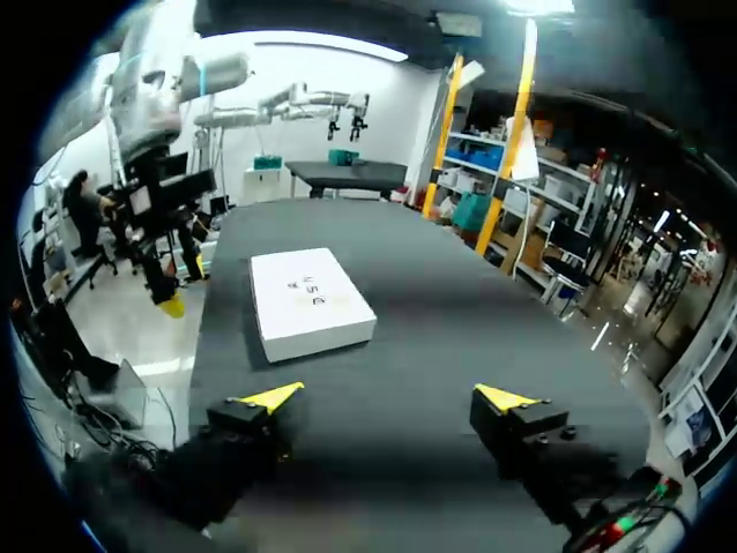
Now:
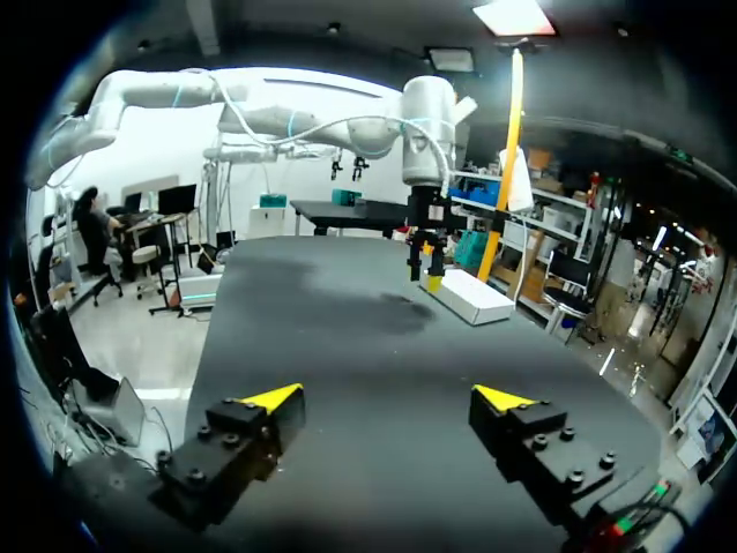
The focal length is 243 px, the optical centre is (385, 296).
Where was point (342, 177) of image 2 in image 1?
[339, 137]
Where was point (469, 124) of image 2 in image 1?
[473, 87]
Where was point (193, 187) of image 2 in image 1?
[184, 156]
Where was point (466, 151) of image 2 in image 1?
[468, 114]
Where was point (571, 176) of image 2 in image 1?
[576, 148]
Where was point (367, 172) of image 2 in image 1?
[366, 132]
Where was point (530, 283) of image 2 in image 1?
[529, 250]
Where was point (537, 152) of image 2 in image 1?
[543, 122]
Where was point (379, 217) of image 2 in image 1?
[377, 178]
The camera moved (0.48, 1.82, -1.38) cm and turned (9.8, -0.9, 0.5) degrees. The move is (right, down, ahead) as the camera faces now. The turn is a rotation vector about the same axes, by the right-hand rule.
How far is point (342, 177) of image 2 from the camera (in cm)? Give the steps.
Match in image 1: (339, 137)
Lens distortion: too large to triangulate
Depth by eye ≈ 301.2 cm
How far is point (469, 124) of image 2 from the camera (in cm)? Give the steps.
Match in image 1: (473, 87)
Lens distortion: too large to triangulate
Depth by eye ≈ 305.4 cm
